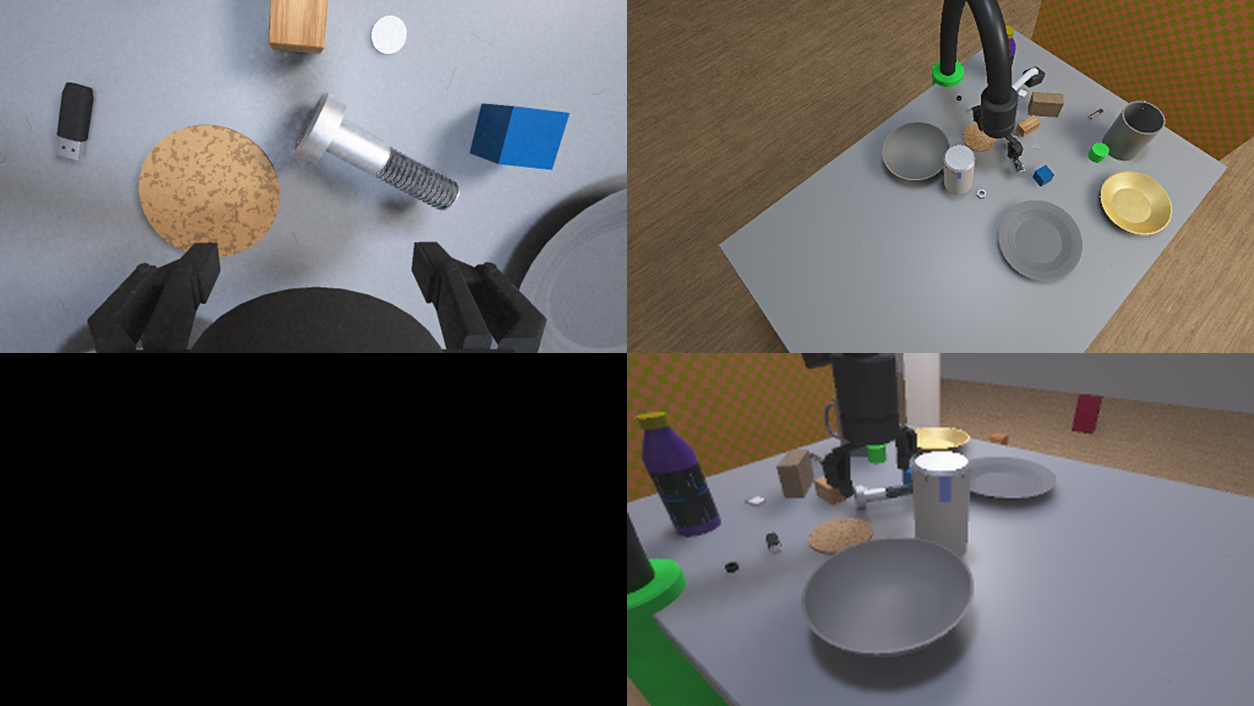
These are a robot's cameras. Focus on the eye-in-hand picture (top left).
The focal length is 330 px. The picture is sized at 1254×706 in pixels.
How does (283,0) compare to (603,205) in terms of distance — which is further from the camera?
(603,205)

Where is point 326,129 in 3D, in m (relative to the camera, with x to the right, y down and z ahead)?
(0.007, -0.023, 0.164)

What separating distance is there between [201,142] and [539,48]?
0.684 feet

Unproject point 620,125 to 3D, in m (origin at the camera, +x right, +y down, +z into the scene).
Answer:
(0.195, -0.032, 0.210)

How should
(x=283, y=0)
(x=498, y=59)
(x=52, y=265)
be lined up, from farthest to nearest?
(x=52, y=265), (x=498, y=59), (x=283, y=0)

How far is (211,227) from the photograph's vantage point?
0.211 m

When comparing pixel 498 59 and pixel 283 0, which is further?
pixel 498 59

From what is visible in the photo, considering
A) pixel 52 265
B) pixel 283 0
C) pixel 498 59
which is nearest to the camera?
pixel 283 0

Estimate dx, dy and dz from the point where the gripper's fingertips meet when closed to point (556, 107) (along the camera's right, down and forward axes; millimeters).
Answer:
(150, -80, 53)

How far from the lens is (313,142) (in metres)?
0.166

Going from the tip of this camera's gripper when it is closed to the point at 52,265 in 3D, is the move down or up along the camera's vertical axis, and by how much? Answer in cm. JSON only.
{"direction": "down", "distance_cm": 2.1}

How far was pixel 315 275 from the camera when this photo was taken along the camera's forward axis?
0.748 feet

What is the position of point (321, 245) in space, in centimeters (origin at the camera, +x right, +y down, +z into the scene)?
(0.6, 4.7, 22.2)

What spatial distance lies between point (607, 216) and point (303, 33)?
22.4 centimetres

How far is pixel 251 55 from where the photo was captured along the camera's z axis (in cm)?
18.9

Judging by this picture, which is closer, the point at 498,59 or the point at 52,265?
the point at 498,59

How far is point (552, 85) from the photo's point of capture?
0.660 ft

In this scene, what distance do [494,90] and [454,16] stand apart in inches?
2.02

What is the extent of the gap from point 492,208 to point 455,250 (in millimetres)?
38

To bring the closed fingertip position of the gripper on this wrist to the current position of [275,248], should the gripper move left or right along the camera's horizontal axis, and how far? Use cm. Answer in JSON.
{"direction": "left", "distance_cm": 2.7}

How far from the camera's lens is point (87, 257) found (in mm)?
217

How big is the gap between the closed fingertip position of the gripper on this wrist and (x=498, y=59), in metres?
0.158

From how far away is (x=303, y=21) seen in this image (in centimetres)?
15.9

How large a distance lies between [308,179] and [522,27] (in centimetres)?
15.5

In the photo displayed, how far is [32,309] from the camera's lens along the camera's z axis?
0.737 ft

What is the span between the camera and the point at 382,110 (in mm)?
201

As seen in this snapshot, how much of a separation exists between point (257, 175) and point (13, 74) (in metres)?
0.147
